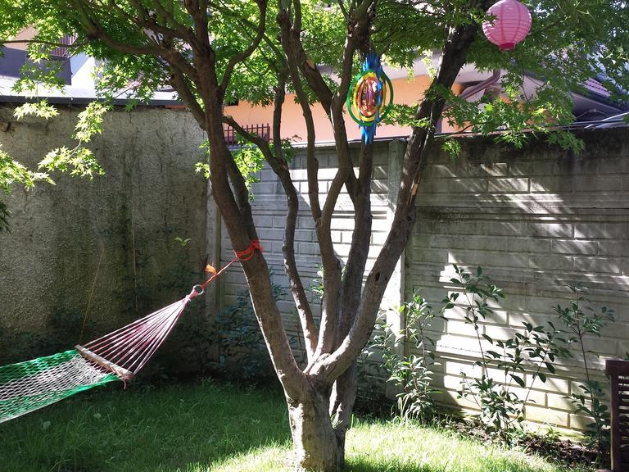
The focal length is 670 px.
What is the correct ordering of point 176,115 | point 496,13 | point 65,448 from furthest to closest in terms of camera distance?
1. point 176,115
2. point 65,448
3. point 496,13

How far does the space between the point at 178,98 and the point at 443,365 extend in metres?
2.54

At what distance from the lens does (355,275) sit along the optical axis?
3367mm

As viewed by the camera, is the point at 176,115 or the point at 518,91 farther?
the point at 176,115

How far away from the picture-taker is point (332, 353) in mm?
3186

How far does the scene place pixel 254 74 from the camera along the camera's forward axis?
163 inches

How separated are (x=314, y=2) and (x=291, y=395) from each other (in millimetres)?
2276

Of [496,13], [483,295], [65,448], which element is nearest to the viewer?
[496,13]

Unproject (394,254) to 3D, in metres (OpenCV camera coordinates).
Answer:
(0.38, 0.09, 3.18)

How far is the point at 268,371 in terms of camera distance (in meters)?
5.05

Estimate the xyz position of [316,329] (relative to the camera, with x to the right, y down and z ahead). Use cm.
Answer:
(1, 48, 345)

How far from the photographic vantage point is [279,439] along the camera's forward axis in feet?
12.6

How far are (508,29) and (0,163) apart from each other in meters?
2.83

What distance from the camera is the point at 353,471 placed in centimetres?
322

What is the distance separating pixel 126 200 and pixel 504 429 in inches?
131

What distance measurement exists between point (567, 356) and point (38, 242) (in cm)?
364

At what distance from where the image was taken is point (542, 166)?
4.05 metres

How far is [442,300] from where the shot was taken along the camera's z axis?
4.35m

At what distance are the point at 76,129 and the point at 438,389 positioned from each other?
3.20m

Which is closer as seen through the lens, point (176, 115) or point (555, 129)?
point (555, 129)

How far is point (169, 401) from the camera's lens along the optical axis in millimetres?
4562

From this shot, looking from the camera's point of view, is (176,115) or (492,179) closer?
(492,179)

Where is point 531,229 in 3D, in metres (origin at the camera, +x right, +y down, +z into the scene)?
(1.32, -0.04, 4.10)
